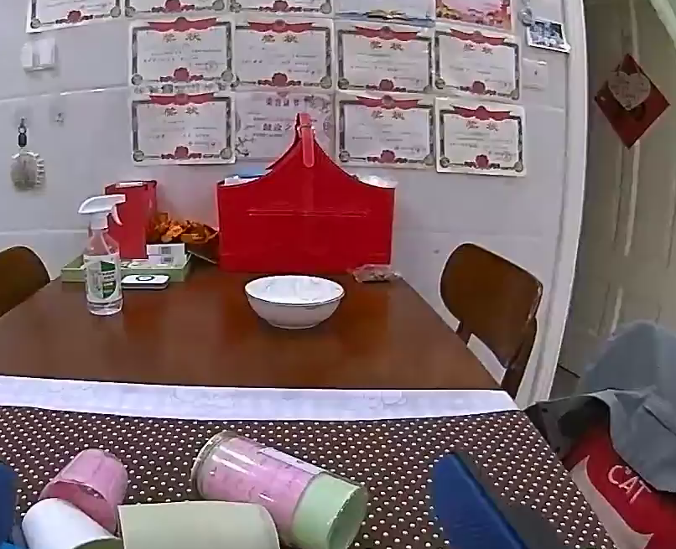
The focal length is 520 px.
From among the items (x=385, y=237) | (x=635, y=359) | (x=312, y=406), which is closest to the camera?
(x=312, y=406)

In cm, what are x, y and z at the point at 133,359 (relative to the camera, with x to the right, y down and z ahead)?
(-29.6, 12.3, 70.7)

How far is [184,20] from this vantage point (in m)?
1.24

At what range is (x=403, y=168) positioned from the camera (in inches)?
55.90

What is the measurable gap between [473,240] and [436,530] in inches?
46.24

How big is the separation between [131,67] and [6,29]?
422 millimetres

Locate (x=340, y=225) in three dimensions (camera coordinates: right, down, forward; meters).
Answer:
(0.008, -0.115, 1.227)

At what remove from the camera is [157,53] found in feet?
4.10

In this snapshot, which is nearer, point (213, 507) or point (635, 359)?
point (213, 507)

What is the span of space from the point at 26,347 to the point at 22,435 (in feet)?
0.91

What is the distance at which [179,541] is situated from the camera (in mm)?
292

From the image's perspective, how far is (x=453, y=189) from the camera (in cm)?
145.4

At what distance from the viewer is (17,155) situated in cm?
125.4

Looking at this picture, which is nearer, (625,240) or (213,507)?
(213,507)

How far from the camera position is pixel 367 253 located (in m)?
1.26

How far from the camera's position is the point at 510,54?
137.6cm

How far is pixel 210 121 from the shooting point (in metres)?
1.32

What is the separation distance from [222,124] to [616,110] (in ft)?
6.07

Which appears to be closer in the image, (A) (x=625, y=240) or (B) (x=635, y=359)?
(B) (x=635, y=359)

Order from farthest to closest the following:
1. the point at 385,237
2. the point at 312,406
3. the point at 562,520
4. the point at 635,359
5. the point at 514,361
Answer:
the point at 385,237 > the point at 514,361 > the point at 635,359 > the point at 312,406 > the point at 562,520

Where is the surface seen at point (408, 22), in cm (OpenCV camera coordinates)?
(22.6, -69.7, 131.9)

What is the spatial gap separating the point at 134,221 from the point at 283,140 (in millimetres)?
449

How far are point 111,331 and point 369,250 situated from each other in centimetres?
65.7
